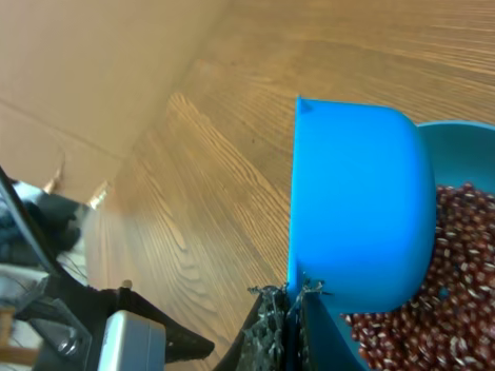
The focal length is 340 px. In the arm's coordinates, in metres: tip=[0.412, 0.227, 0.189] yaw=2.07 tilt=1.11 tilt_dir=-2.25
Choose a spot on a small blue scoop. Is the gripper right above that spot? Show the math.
Small blue scoop: pixel (389, 229)
Where the gripper would land: (449, 347)
Gap right in the picture ≈ 0.025 m (as if seen from straight overhead; perspective puts the point's pixel left of the landing spot)
Gap up in the picture ≈ 0.019 m
Picture right, in the arm's axes = (cos(yaw), sin(yaw)) = (cos(2.07), sin(2.07)) = (-0.479, 0.878)
Picture up, in the arm's axes = (-sin(yaw), cos(yaw)) = (-0.878, -0.479)
Move = gap right × picture right + gap up × picture up = 0.025 × (-0.479, 0.878) + 0.019 × (-0.878, -0.479) = (-0.029, 0.013) m
Goal = tip + move = (0.412, 0.227) + (-0.029, 0.013) = (0.383, 0.240) m
Length of the move = √((-0.029)² + 0.013²) = 0.032 m
Lined up (within 0.02 m)? 0.032 ≥ 0.02, so no
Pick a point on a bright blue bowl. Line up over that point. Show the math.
Bright blue bowl: pixel (484, 155)
Where the gripper would land: (449, 347)
Gap right in the picture ≈ 0.049 m
Gap up in the picture ≈ 0.095 m
Picture right, in the arm's axes = (cos(yaw), sin(yaw)) = (cos(2.07), sin(2.07)) = (-0.479, 0.878)
Picture up, in the arm's axes = (-sin(yaw), cos(yaw)) = (-0.878, -0.479)
Move = gap right × picture right + gap up × picture up = 0.049 × (-0.479, 0.878) + 0.095 × (-0.878, -0.479) = (-0.107, -0.002) m
Goal = tip + move = (0.412, 0.227) + (-0.107, -0.002) = (0.305, 0.225) m
Length of the move = √((-0.107)² + (-0.002)²) = 0.107 m
Lined up before moving (within 0.02 m)? 0.107 ≥ 0.02, so no
